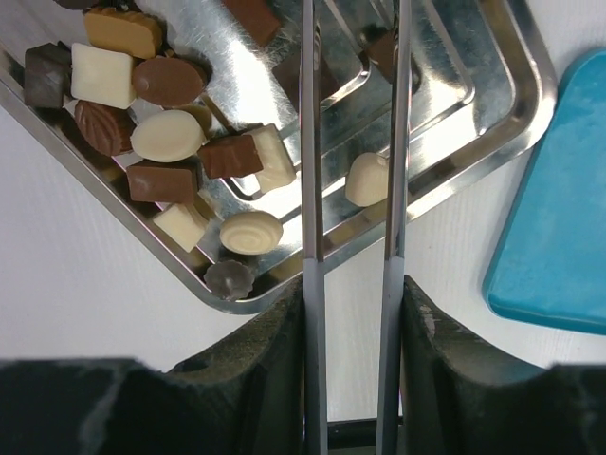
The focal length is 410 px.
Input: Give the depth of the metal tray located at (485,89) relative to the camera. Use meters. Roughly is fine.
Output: 0.24 meters or so.
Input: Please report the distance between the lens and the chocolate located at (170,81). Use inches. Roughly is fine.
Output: 8 inches.
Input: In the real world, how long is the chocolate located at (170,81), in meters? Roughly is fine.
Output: Roughly 0.04 meters.
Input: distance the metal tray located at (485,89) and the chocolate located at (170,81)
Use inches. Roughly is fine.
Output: roughly 7 inches
